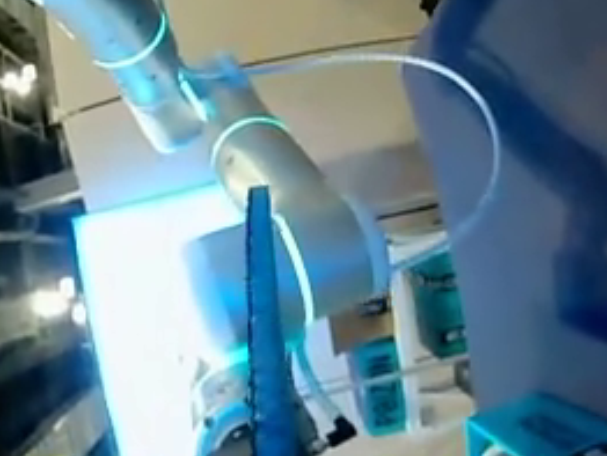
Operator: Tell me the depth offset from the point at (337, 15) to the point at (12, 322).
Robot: 10.1 feet.
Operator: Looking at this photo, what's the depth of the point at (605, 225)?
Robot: 1.6 feet.
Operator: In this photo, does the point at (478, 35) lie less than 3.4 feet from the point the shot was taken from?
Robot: Yes.
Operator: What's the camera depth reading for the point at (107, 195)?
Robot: 6.7 feet.
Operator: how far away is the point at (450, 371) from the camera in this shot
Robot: 6.9 feet.
